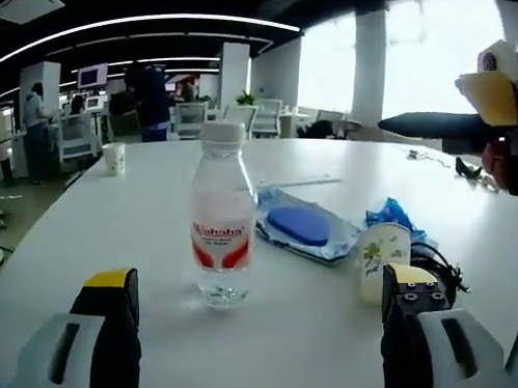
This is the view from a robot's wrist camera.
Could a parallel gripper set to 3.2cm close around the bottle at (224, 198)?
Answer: No
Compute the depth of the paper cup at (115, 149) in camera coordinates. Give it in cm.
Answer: 50.9
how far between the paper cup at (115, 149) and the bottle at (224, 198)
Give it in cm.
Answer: 50.7
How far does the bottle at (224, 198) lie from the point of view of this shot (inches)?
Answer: 6.0
